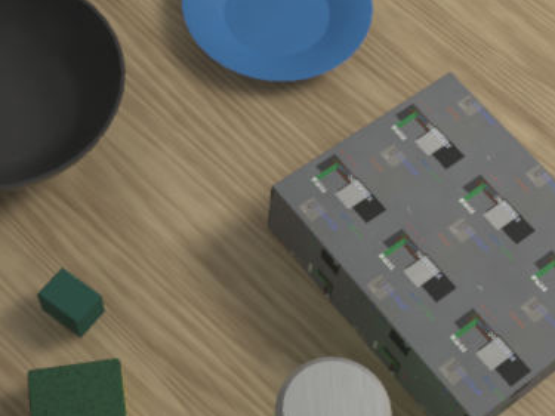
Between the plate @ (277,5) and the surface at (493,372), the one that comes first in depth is the surface at (493,372).
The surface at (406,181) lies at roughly 74.5 cm from the camera.
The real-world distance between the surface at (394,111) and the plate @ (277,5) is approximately 17.0 cm.
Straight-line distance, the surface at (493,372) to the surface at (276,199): 18.9 cm.
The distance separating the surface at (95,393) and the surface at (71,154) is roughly 18.6 cm.
